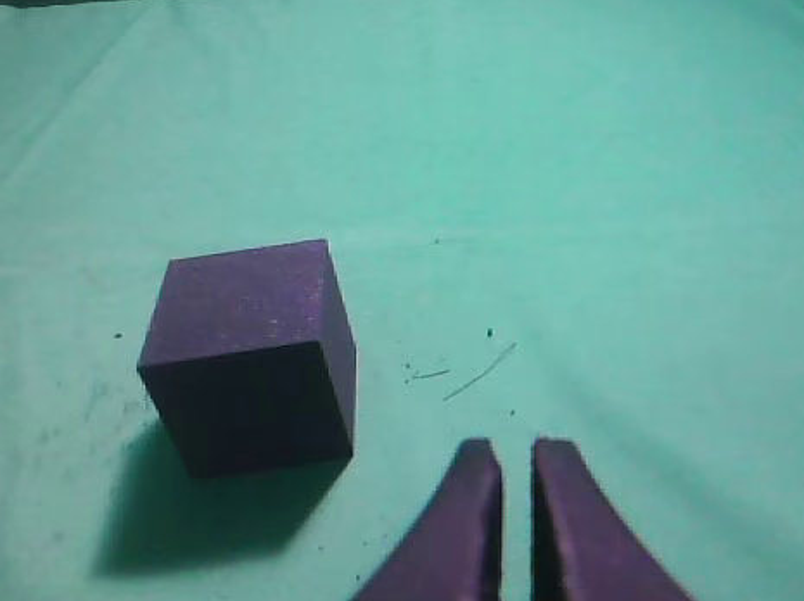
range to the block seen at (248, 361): 26.2 cm
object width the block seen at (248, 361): 7.4 cm
